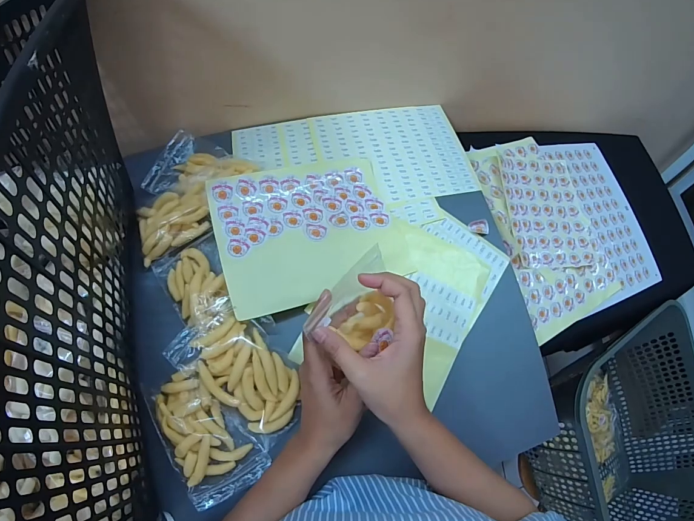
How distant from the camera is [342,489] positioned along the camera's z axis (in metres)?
0.31

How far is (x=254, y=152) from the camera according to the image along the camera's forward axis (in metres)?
0.48

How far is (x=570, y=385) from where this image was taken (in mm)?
610

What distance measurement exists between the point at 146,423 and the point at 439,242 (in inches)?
15.67

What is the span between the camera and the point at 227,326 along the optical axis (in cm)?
35.8

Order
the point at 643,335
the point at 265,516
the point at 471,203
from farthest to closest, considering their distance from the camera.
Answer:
1. the point at 643,335
2. the point at 471,203
3. the point at 265,516

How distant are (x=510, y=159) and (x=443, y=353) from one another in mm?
396

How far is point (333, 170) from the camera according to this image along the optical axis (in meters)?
0.46

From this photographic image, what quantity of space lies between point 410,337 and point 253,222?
225mm

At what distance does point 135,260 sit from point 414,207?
0.36m

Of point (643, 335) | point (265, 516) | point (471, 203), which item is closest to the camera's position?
point (265, 516)

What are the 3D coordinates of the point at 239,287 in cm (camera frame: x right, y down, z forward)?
(-11.1, 2.7, 37.6)

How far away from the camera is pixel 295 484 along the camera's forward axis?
0.29 meters

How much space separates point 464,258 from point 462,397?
16.7 cm

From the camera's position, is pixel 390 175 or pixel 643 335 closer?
pixel 390 175

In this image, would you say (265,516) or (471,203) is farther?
(471,203)

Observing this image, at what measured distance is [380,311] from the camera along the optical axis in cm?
34.0

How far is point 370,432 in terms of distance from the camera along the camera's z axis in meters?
0.36

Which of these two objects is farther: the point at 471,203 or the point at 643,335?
the point at 643,335

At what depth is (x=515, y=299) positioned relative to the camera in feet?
1.40

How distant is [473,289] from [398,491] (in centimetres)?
24.4

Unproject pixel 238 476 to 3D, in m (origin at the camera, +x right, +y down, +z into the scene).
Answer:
(-0.112, 0.223, 0.328)

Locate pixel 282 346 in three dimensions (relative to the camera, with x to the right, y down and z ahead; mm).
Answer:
(-66, 88, 372)
